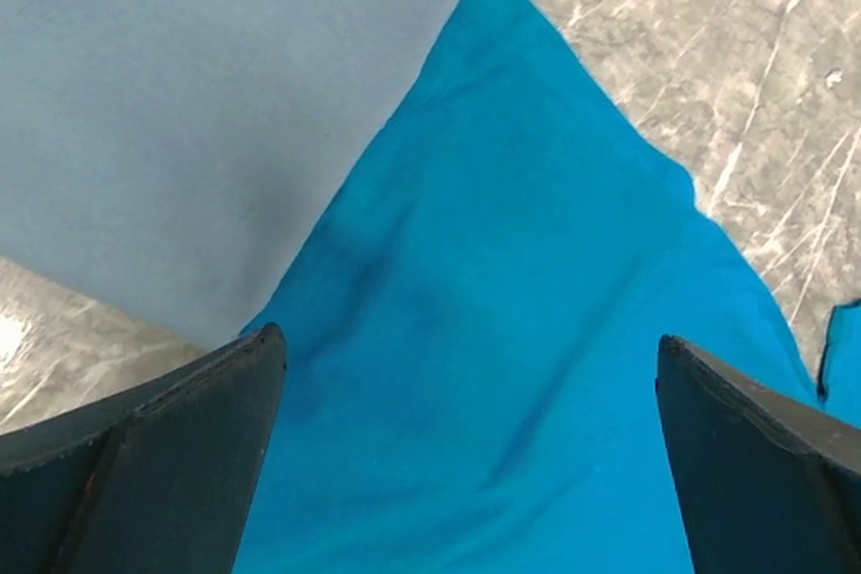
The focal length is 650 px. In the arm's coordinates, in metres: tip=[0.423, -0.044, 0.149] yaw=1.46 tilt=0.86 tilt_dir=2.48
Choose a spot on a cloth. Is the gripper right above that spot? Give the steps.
Cloth: pixel (513, 415)
Where the gripper would land: (313, 264)
Gap right in the image: about 0.097 m
Gap up in the image: about -0.085 m
Image right, in the arm's axes = (cos(yaw), sin(yaw)) = (cos(1.46), sin(1.46)) = (0.111, 0.994)
Image up, in the arm's axes = (-sin(yaw), cos(yaw)) = (-0.994, 0.111)
Move = gap right * image right + gap up * image up = 0.097 * (0.111, 0.994) + (-0.085) * (-0.994, 0.111) = (0.095, 0.087) m
Target = tip + move = (0.423, -0.044) + (0.095, 0.087) = (0.518, 0.043) m
Distance to move = sqrt(0.095^2 + 0.087^2) = 0.129 m
Lined up (within 0.02 m)? 0.129 >= 0.02, so no
